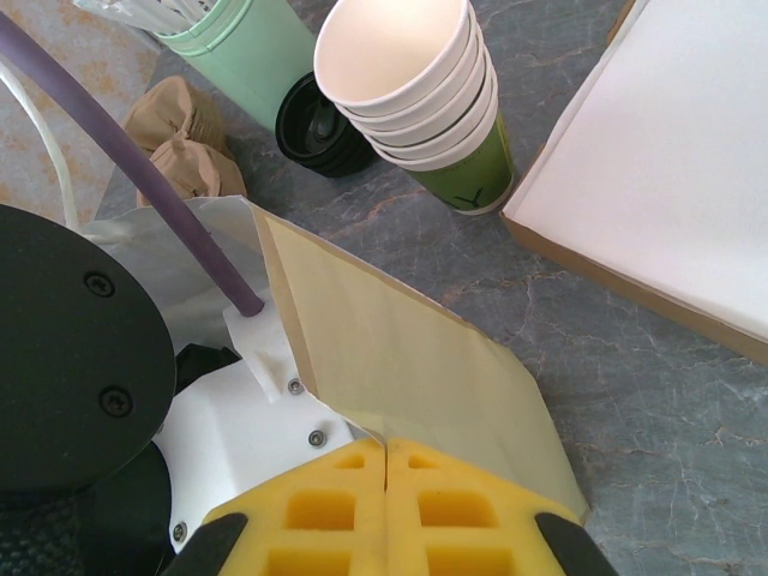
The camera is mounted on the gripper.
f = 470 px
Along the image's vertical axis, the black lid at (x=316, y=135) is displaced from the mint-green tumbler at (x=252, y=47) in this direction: down.
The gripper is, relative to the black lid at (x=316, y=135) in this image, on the right.
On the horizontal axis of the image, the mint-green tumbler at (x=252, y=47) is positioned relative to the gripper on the left.
